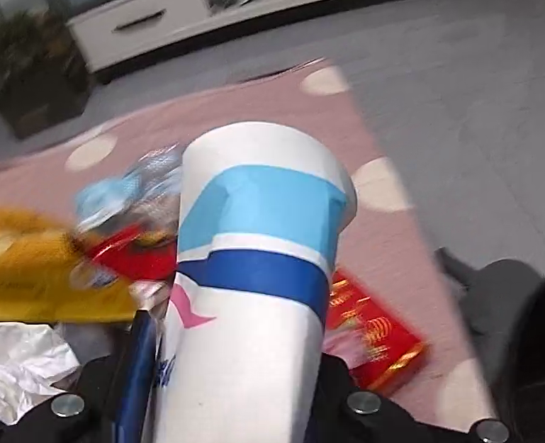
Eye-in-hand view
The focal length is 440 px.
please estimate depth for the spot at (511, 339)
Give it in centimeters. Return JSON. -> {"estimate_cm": 23.0}
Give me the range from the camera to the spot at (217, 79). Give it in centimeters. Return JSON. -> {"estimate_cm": 159.5}
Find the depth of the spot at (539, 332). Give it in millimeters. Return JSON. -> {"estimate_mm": 279}
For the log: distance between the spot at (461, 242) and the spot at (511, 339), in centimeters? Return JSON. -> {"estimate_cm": 62.0}
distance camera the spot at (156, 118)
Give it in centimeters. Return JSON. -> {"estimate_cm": 55.3}
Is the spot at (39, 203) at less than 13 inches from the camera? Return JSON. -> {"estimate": false}
